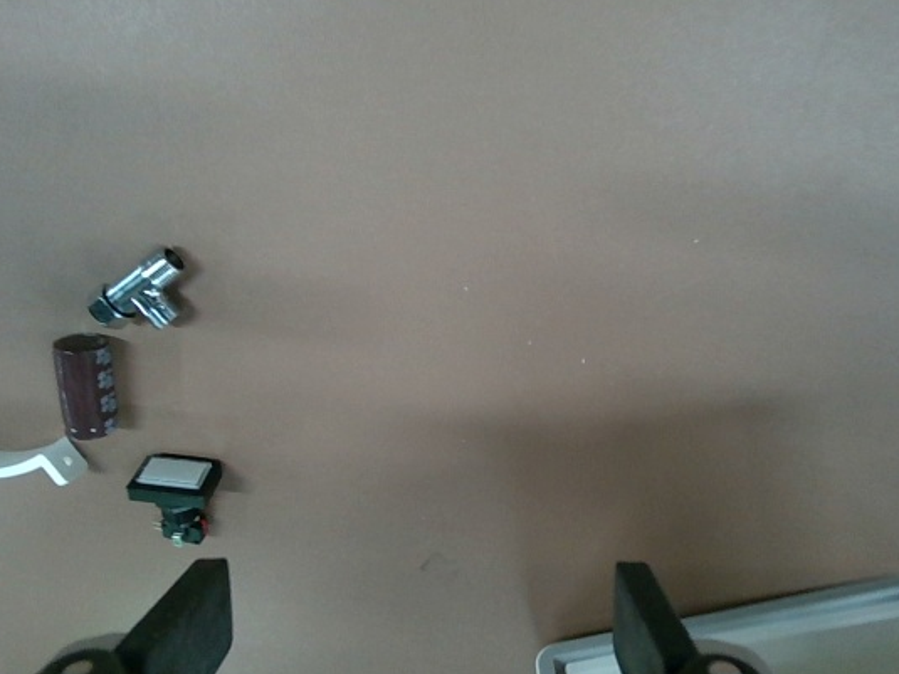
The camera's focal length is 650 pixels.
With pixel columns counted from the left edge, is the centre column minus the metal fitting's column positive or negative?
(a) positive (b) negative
a
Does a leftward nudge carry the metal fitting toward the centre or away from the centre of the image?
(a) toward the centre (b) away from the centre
b
